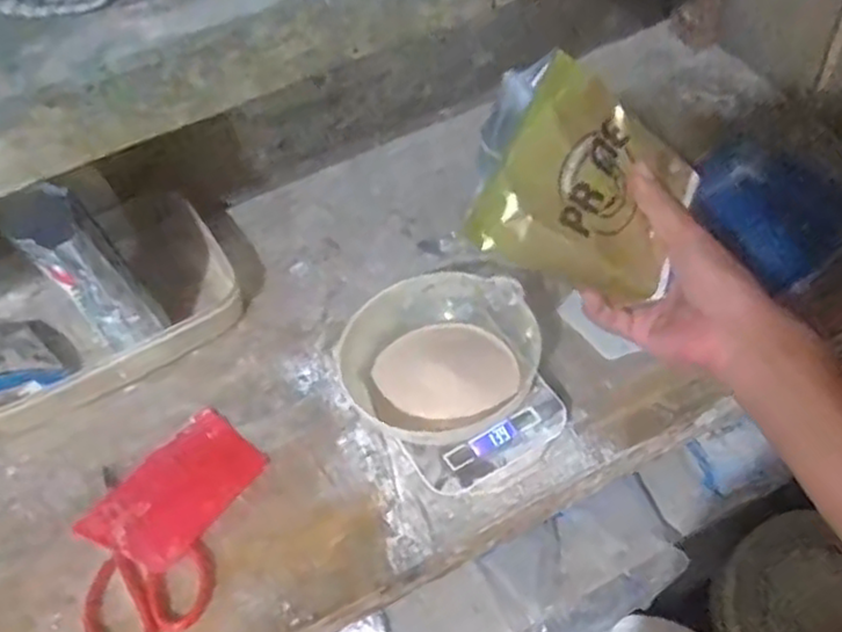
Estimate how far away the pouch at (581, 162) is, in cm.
50.0
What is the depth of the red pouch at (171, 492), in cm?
66.5
